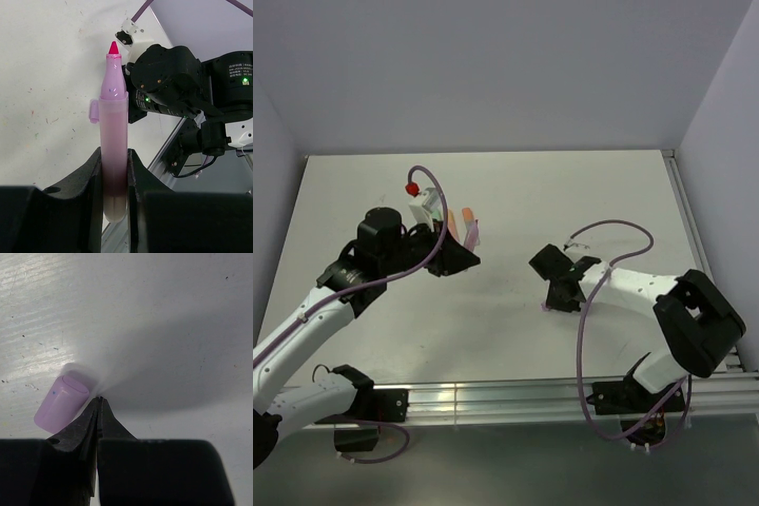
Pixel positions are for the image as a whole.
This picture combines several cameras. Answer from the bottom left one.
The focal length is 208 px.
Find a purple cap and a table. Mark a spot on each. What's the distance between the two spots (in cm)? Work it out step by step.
Purple cap: pixel (62, 402), depth ≈ 13.4 cm
Table: pixel (171, 305), depth ≈ 12.0 cm
Gap in the image plane ≈ 8.8 cm
Depth gap = 13.4 − 12.0 = 1.4 cm
Distance = √(gap in the image plane² + depth gap²) = √(8.8² + 1.4²) = 8.9 cm
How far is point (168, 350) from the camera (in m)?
0.13
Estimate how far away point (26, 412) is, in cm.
15.7
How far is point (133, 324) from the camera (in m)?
0.12
